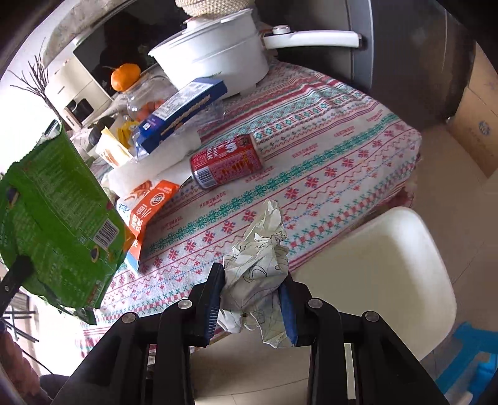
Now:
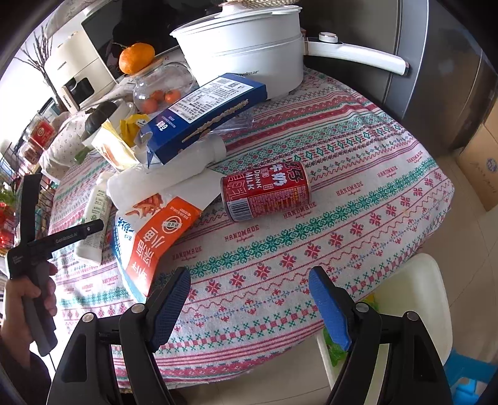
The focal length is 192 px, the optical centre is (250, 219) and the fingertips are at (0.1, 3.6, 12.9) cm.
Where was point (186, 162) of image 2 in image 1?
[169, 152]
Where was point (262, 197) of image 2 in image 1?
[219, 163]
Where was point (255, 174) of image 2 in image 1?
[214, 148]
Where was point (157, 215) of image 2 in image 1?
[147, 195]
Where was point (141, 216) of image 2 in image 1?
[135, 198]
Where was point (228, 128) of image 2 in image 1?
[205, 123]
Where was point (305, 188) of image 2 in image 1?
[253, 150]
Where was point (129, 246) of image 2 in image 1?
[126, 222]
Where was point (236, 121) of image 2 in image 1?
[206, 114]
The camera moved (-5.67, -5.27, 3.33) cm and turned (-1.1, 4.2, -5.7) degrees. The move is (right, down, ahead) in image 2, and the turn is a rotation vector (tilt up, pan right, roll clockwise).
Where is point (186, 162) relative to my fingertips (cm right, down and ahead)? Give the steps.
Match in image 1: (169, 152)
Lens distortion: too large to triangulate
Depth ≈ 22.7 cm
Right of the camera ≈ -8.1 cm
Down from the camera ≈ -7.2 cm
Offset = (right, down, depth) − fingertips = (-8.1, -7.2, 22.7) − (0.1, 3.6, 12.9) = (-8.2, -10.8, 9.8) cm
Between the fingers? no
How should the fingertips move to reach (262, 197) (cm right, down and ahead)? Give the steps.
Match in image 1: (219, 163)
Lens distortion: small
Without the rotation = (219, 163) rotated by (1.1, -4.2, 5.7) degrees = (210, 155)
Disparity in x = 210 − 262 = -52 px
Pixels from centre = 210 − 250 = -40 px
Depth = (focal length × move right − pixels from centre × move ahead) ÷ disparity = (192 × (-5.67) − (-40) × 3.33) ÷ (-52) = (-1088.64 − (-133.2)) ÷ (-52) = -955.44 ÷ (-52) = 18.4 cm
Right of the camera = (x − centre x) × depth ÷ focal length = (262 − 250) × 18.4 ÷ 192 = 1.1 cm
Down from the camera = (y − centre y) × depth ÷ focal length = (197 − 219) × 18.4 ÷ 192 = -2.1 cm
Offset = (right, down, depth) − fingertips = (1.1, -2.1, 18.4) − (0.1, 3.6, 12.9) = (1.0, -5.7, 5.5) cm
Between the fingers? no
